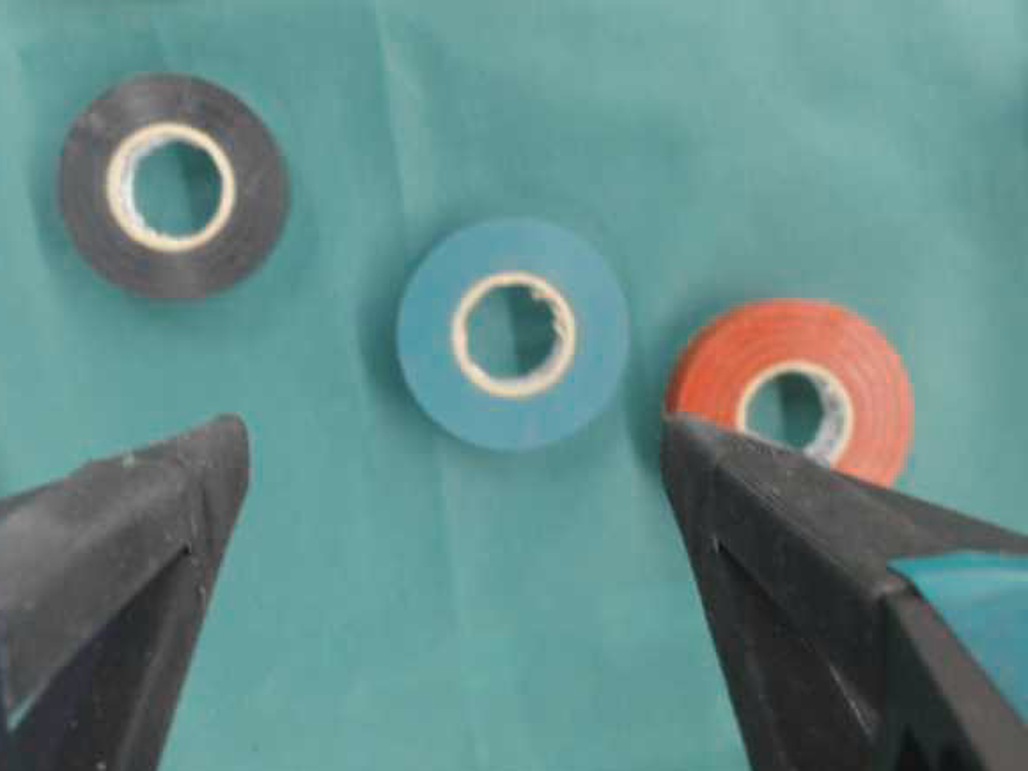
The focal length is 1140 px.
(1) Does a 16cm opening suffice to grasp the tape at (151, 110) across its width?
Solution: Yes.
